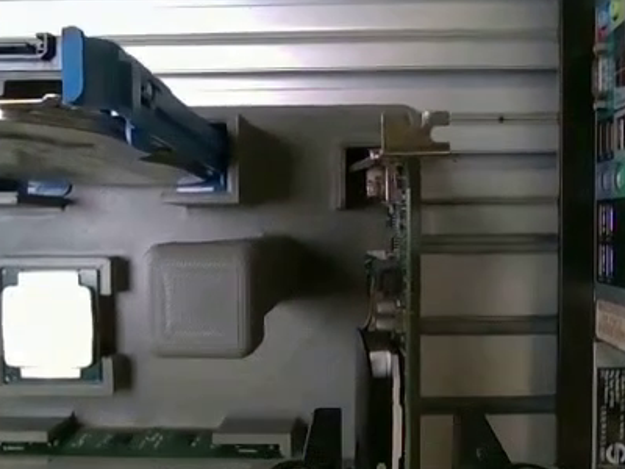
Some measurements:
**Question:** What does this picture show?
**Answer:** It shows computer parts held in a grey molded holder, seen from above.

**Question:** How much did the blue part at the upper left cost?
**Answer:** The photo doesn't show what it cost, so I can't tell.

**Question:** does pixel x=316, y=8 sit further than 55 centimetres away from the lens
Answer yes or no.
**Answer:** No.

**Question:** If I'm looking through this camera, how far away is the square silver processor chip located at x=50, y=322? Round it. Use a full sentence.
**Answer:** The distance from the camera to the square silver processor chip located at x=50, y=322 comes out to 29 centimetres.

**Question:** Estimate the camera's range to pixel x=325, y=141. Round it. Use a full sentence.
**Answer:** In this image, the depth of pixel x=325, y=141 is roughly 29 centimetres.

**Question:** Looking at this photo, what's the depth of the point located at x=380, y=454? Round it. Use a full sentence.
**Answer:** The point located at x=380, y=454 lies at roughly 22 centimetres from the camera.

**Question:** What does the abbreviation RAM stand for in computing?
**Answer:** Random access memory

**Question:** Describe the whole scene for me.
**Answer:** Several computer parts sit in a grey molded holder, including a square silver chip, a green circuit board standing on edge with a metal bracket, and a long green strip along the bottom. A blue part is held upright at the upper left. Ridged metallic-looking surfaces lie behind and beside the holder, and a dark vertical bar and some colorful items are at the right edge.

